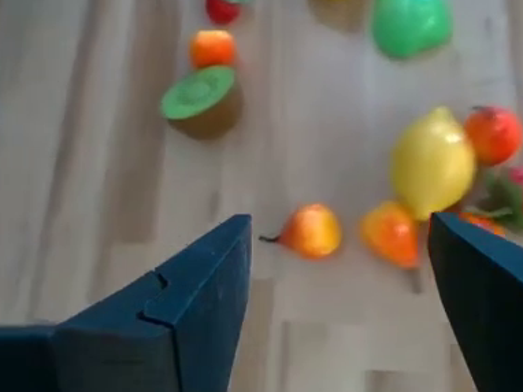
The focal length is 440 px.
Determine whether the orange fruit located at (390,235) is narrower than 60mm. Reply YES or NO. YES.
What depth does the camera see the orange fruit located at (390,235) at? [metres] 0.226m.
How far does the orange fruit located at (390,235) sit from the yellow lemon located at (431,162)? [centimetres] 4.2cm.
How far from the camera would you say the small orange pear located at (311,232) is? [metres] 0.235m.
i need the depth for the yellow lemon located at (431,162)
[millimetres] 222mm.
